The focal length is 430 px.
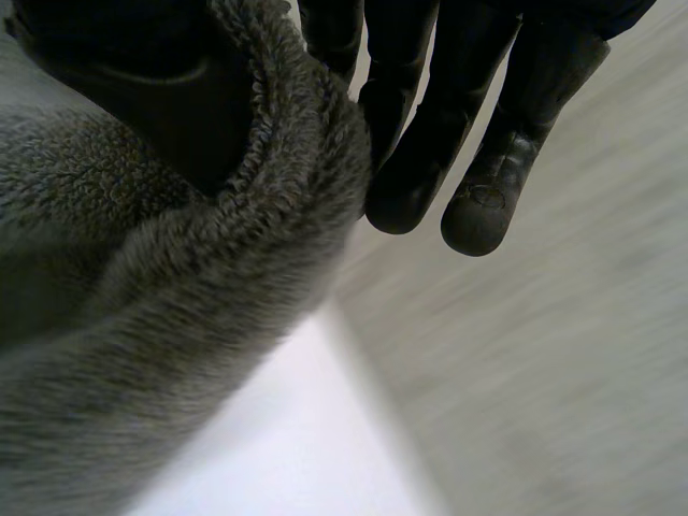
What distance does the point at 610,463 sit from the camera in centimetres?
49.9

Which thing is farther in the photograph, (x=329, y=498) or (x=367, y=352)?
(x=367, y=352)

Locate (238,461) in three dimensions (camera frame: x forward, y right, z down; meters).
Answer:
(0.363, -0.088, 0.179)

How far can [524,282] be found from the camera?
550 millimetres

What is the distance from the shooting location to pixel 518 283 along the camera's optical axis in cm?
55.4

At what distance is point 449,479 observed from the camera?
1.903 feet

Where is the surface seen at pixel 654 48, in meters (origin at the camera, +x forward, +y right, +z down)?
(0.498, 0.373, -0.244)

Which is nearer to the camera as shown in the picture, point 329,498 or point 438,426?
point 329,498

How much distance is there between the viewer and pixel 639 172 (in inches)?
19.66

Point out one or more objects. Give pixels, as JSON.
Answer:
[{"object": "towel", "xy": [162, 324]}]

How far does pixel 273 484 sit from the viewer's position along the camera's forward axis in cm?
37.9

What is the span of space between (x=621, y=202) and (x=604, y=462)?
12.31 inches

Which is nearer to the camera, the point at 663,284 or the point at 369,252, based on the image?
the point at 663,284

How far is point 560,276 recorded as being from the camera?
532mm

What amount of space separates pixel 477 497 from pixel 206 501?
401 mm

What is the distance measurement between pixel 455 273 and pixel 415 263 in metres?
0.059

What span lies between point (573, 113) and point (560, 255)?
0.181m

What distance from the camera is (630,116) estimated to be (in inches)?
19.89
